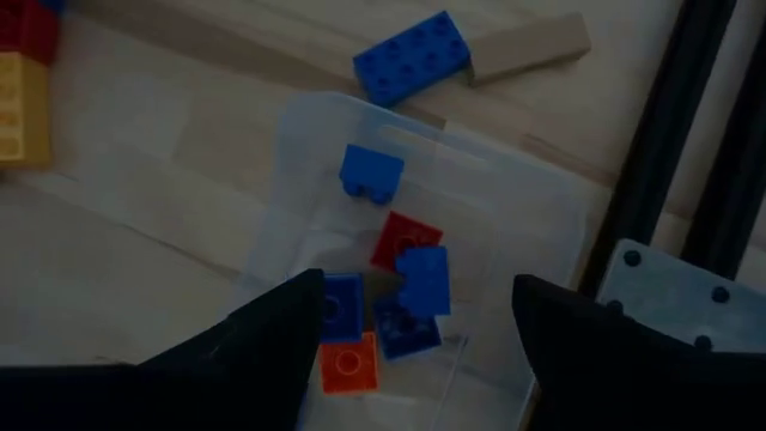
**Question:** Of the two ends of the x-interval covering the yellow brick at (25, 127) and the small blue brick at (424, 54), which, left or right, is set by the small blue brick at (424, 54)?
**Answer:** Right

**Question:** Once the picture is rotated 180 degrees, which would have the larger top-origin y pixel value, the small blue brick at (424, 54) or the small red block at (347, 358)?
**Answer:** The small blue brick

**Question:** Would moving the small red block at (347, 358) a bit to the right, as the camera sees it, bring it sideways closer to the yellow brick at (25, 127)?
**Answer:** No

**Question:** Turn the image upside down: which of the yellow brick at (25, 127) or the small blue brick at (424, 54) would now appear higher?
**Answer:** The yellow brick

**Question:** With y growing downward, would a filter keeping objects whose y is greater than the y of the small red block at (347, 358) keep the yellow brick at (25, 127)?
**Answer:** No

